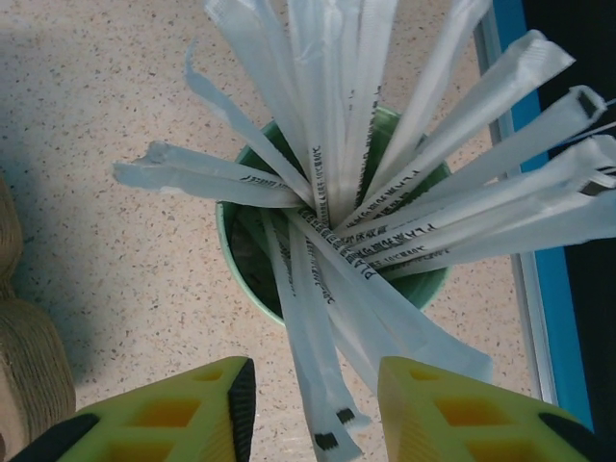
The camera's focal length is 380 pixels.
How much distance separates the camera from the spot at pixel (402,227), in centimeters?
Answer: 16.5 cm
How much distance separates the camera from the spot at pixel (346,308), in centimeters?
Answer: 15.1 cm
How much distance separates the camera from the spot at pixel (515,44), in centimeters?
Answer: 12.2 cm
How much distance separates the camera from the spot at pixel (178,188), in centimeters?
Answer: 10.5 cm
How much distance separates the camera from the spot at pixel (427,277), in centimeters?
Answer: 17.4 cm
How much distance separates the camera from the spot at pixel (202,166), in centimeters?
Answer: 11.2 cm
